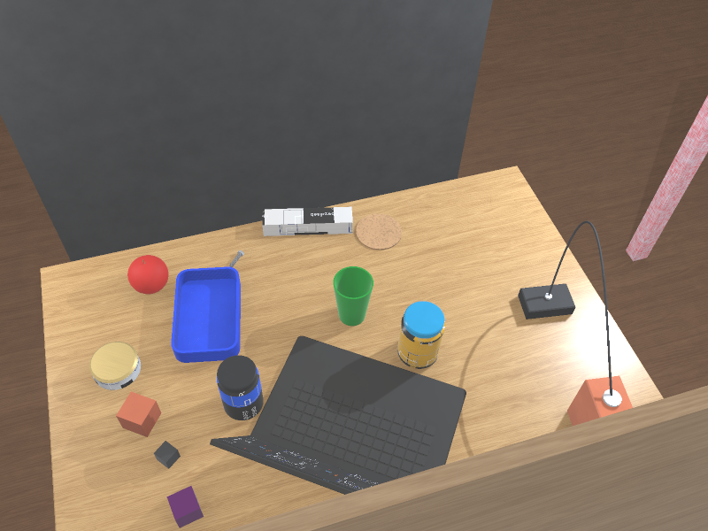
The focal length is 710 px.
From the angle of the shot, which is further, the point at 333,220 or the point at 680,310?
the point at 680,310

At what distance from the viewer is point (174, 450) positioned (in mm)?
1177

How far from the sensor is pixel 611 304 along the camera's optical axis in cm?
256.4

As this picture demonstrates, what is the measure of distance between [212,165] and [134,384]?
644mm

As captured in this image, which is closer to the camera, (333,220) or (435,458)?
(435,458)

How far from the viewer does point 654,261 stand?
8.828 feet

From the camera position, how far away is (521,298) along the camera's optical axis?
1395 mm

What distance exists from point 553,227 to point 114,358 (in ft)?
3.060

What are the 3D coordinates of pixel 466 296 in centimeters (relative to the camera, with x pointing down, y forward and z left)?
(6.1, 141.5, -22.6)

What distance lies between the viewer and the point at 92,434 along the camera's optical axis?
1219mm

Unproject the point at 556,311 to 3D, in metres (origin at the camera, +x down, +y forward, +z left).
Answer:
(0.088, 1.373, -0.392)

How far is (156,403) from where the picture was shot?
1211 millimetres

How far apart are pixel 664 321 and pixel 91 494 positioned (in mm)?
2064

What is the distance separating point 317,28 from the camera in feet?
4.972

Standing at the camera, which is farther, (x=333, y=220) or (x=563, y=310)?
(x=333, y=220)

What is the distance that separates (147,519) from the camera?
1.134 metres

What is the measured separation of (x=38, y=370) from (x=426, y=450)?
1.637 meters
